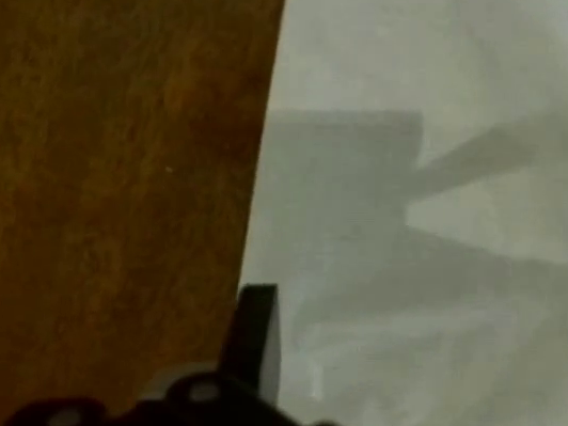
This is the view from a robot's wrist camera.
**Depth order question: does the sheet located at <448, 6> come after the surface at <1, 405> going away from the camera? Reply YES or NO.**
NO

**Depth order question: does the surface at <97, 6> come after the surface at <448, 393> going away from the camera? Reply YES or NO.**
NO

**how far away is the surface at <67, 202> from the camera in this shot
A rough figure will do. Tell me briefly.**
Measured from the camera, the surface at <67, 202> is 20 cm away.

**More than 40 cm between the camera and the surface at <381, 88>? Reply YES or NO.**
NO

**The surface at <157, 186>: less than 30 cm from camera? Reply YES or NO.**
YES

